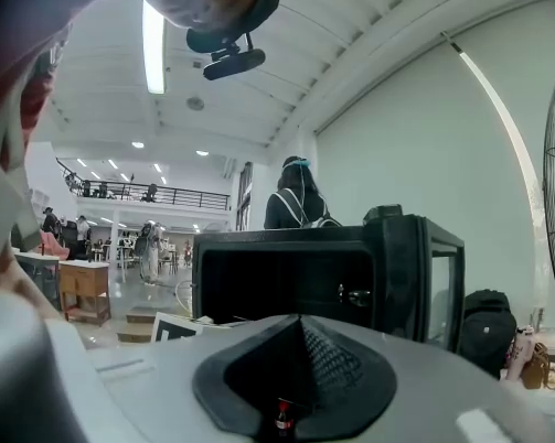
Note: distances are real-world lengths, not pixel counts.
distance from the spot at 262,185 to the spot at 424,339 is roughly 3.4 meters
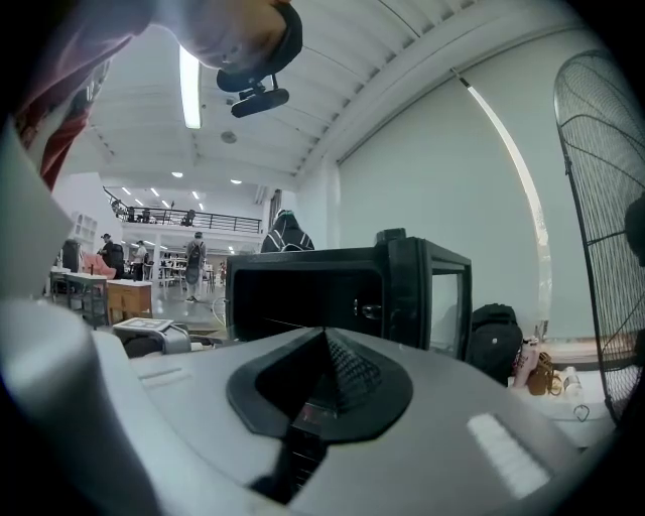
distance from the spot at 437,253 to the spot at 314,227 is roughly 2.0 meters
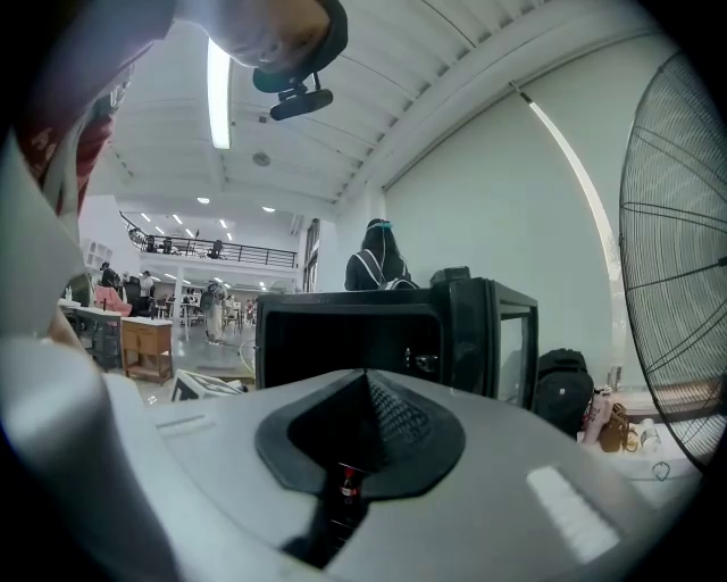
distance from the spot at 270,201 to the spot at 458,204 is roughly 2.7 meters
